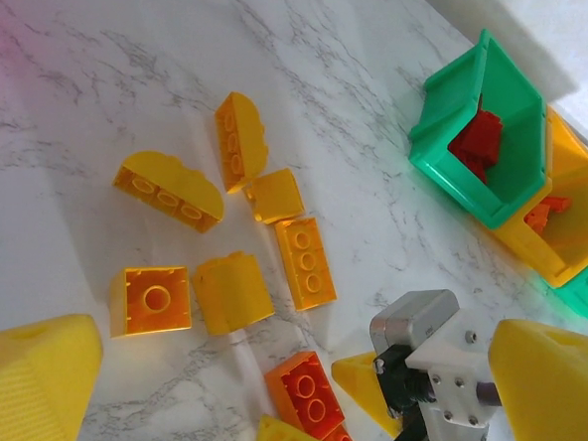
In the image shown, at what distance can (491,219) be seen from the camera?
398mm

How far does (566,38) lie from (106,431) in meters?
0.748

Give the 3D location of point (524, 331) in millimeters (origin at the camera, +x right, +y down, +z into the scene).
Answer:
(51, 24, 86)

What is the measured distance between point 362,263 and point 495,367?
0.231m

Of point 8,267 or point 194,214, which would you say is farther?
point 194,214

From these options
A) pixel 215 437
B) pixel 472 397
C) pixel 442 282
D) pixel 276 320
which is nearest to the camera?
pixel 472 397

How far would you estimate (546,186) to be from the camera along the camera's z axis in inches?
15.21

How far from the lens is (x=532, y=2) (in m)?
0.544

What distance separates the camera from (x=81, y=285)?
0.687ft

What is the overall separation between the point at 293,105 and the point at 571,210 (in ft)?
1.259

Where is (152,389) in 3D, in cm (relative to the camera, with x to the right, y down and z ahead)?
(-7.8, 9.4, 21.4)

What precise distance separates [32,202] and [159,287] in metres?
0.088

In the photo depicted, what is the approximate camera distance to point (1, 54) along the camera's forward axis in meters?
0.220

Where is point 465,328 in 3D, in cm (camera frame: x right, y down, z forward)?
(7.4, 4.7, 16.9)

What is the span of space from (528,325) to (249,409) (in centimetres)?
19.7

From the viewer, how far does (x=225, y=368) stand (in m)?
0.240

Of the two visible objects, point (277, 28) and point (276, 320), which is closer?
point (276, 320)

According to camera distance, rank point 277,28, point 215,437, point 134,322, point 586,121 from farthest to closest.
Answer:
1. point 586,121
2. point 277,28
3. point 215,437
4. point 134,322

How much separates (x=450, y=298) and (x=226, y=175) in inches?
6.63

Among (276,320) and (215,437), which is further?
(276,320)

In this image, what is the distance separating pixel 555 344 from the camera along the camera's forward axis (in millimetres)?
78

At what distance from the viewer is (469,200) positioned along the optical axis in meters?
0.388

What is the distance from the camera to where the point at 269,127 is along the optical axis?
31.4cm
